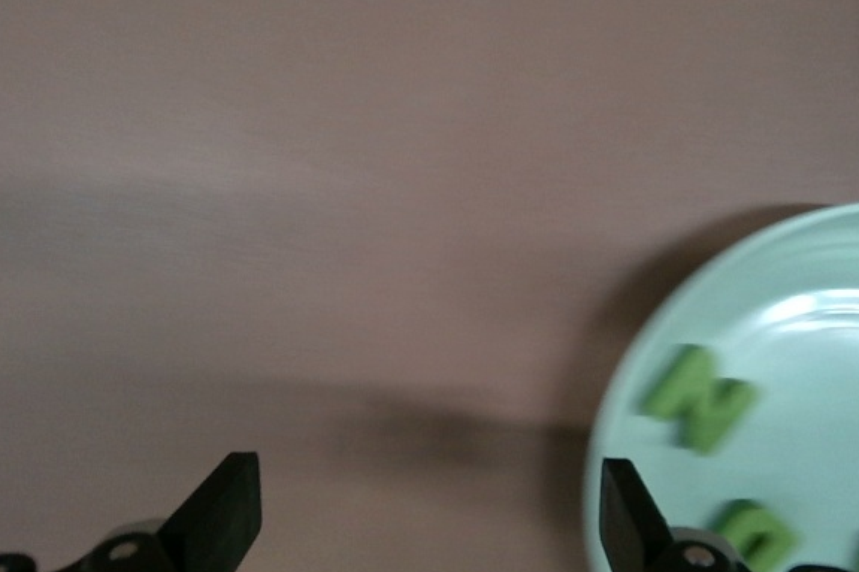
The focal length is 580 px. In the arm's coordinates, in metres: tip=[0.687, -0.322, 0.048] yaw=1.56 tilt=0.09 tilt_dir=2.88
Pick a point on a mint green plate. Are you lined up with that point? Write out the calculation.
Mint green plate: at (819, 311)
Where the gripper would land: (437, 433)
Offset right in the image ≈ 0.142 m
Offset up in the image ≈ 0.044 m
Image right, in the arm's axes = (cos(yaw), sin(yaw)) = (cos(1.56), sin(1.56)) = (0.011, 1.000)
Image up, in the arm's axes = (-sin(yaw), cos(yaw)) = (-1.000, 0.011)
Move = offset right × image right + offset up × image up = 0.142 × (0.011, 1.000) + 0.044 × (-1.000, 0.011) = (-0.042, 0.142) m
Target = tip + move = (0.687, -0.322) + (-0.042, 0.142) = (0.645, -0.180) m
Distance to move = √((-0.042)² + 0.142²) = 0.148 m
Lined up (within 0.02 m)? 0.148 ≥ 0.02, so no
